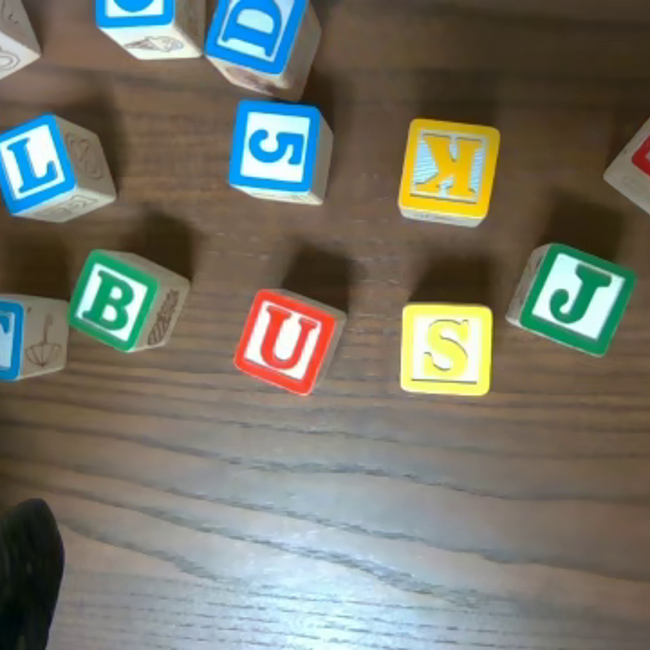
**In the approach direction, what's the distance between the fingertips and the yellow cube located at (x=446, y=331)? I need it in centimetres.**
10.7 cm

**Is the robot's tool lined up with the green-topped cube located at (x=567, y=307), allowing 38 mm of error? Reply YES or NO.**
NO

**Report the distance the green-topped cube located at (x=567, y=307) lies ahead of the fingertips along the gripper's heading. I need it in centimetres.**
10.5 cm

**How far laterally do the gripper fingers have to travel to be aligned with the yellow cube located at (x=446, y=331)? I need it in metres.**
right 0.036 m

